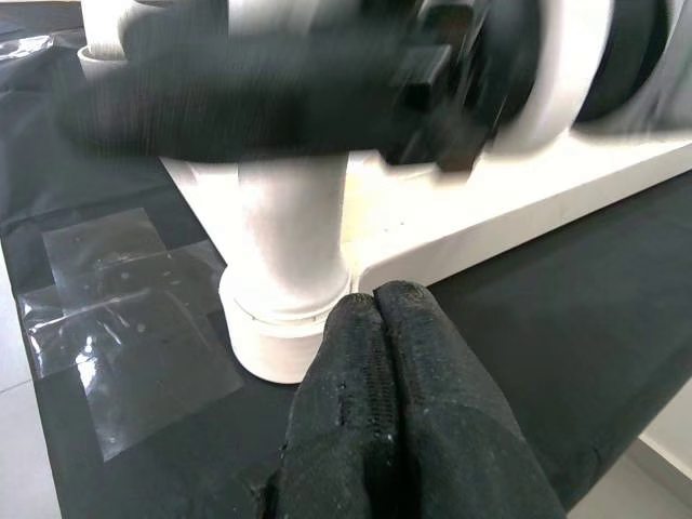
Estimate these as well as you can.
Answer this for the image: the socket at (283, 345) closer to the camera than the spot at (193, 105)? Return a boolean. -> false
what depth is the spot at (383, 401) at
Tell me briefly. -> It's about 6 centimetres away.
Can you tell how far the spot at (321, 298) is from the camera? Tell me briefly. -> 15 centimetres.
